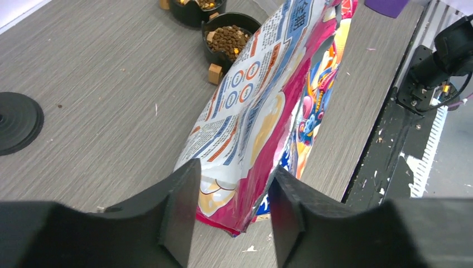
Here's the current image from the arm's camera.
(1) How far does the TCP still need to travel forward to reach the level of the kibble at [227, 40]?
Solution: 37.1 cm.
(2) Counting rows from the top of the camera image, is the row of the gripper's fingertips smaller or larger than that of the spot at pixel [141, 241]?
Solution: Smaller.
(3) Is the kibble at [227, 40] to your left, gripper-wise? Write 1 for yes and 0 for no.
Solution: 1
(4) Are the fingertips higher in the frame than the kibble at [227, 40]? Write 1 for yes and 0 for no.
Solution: 0.
